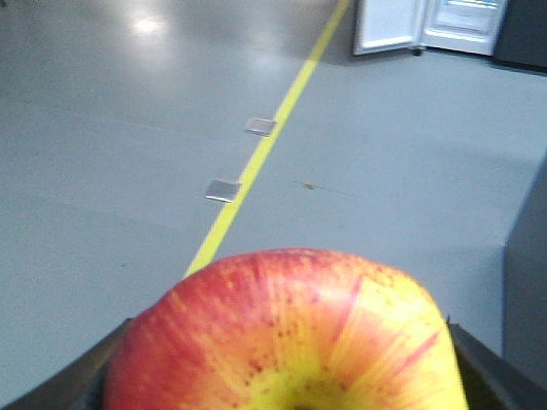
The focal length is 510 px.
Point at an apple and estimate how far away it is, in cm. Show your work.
Position in the image: (292, 371)
Endpoints: (108, 371), (457, 371)
Span in pixels = 457 - 108 = 349 px
Real span ≈ 6.5 cm
Distance = focal length * real span / span in pixels = 510 * 6.5 / 349 = 9.5 cm
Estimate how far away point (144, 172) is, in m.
2.02
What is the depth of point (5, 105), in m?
2.35
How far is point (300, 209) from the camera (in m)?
1.87
